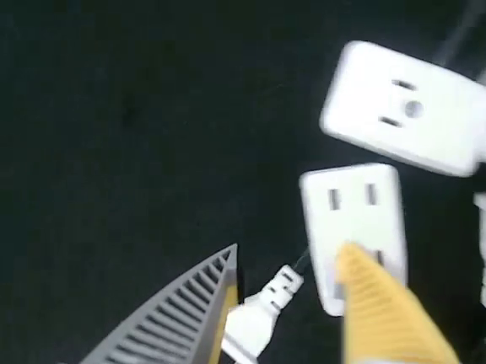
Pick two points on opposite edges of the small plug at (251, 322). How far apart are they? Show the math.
Real span: about 3.9 cm
Edges: (233, 358), (282, 267)
Span in the image = sqrt((282 - 233)^2 + (358 - 267)^2) = 103 px
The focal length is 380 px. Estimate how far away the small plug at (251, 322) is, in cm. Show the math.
Depth = focal length * real span / span in the image = 380 * 3.9 / 103 = 14.4 cm
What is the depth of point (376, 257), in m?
0.12
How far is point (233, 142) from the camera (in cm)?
15.0
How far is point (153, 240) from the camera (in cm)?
15.6
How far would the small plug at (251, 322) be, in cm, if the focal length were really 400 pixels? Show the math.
Depth = focal length * real span / span in the image = 400 * 3.9 / 103 = 15.1 cm
